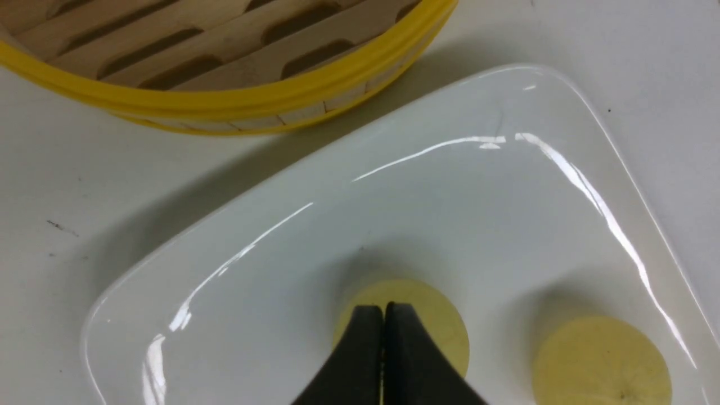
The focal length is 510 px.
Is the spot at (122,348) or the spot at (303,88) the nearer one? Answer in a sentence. Of the spot at (122,348) and the spot at (303,88), the camera is closer to the spot at (303,88).
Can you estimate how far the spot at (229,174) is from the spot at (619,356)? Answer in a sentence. The Euclidean distance from the spot at (619,356) to the spot at (229,174) measures 18.0 centimeters.
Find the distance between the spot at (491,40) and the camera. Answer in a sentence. The distance from the camera to the spot at (491,40) is 23.8 centimeters.
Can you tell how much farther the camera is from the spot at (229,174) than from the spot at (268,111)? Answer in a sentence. The range offset of the spot at (229,174) beyond the spot at (268,111) is 6.4 centimeters.
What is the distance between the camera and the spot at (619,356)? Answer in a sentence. The spot at (619,356) is at a depth of 20.1 centimeters.
